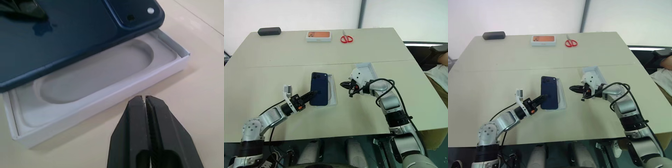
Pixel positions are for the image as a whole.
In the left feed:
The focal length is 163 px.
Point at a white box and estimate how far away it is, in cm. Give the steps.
Position in the image: (124, 91)
Edge pixels: (8, 123), (184, 49)
Apparent size = sqrt((184 - 8)^2 + (123 - 49)^2) = 191 px
Physical size: about 19.3 cm
Distance = focal length * physical size / apparent size = 163 * 19.3 / 191 = 16.5 cm
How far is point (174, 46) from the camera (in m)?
0.197
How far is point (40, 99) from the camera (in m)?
0.154
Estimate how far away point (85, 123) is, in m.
0.162
